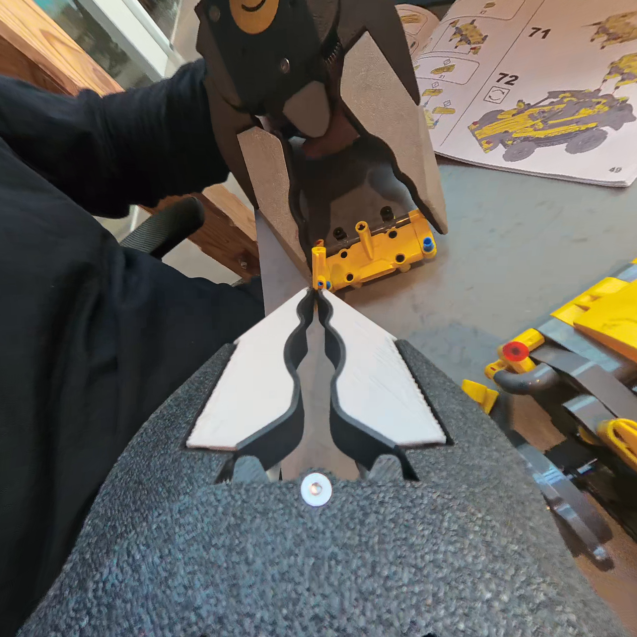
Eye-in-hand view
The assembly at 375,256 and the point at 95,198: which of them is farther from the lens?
Looks like the point at 95,198.
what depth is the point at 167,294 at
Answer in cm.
It's roughly 24.7 cm from the lens.
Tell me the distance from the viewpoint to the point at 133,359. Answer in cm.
Around 19.2 cm.
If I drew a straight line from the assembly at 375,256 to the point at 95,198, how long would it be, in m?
0.349 m
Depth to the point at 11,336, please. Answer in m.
The point at 11,336 sits about 0.162 m away.
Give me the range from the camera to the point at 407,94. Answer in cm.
It's about 12.8 cm away.
